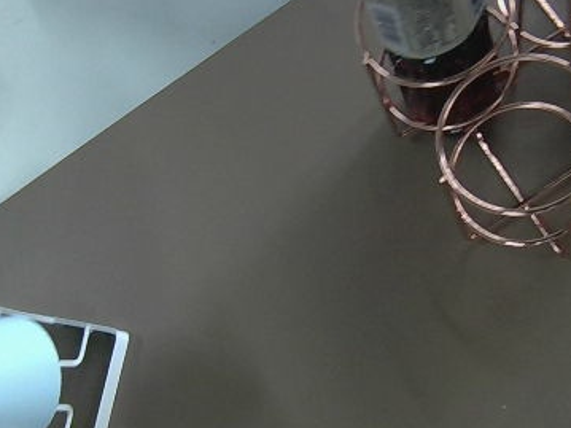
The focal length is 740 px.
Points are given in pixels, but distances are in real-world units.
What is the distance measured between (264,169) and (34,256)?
0.615ft

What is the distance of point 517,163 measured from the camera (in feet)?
1.556

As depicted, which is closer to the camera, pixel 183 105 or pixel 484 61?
pixel 484 61

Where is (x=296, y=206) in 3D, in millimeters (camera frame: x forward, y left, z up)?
(516, -8, 5)

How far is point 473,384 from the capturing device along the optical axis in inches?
17.52

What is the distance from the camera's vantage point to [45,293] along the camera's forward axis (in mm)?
560

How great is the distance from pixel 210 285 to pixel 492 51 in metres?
0.242

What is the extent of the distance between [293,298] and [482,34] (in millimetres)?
207

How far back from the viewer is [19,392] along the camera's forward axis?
0.371m

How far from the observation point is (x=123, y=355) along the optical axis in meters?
0.527

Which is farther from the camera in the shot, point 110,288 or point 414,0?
point 110,288

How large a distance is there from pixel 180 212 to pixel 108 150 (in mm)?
80

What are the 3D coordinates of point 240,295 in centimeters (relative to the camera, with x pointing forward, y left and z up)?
(51.1, 3.0, -5.6)

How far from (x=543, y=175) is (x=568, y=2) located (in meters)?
0.118

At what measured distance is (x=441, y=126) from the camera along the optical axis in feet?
1.510

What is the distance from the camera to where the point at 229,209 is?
531 mm

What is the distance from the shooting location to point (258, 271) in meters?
0.512

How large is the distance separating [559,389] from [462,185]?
14.4 cm

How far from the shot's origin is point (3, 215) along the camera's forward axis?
1.938 feet

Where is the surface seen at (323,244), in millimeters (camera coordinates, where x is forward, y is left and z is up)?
(502, -26, -20)

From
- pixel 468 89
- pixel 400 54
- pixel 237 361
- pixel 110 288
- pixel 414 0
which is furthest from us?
pixel 110 288

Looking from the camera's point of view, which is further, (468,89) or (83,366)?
(83,366)

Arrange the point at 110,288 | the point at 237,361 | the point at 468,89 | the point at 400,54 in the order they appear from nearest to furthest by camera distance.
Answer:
the point at 400,54, the point at 468,89, the point at 237,361, the point at 110,288
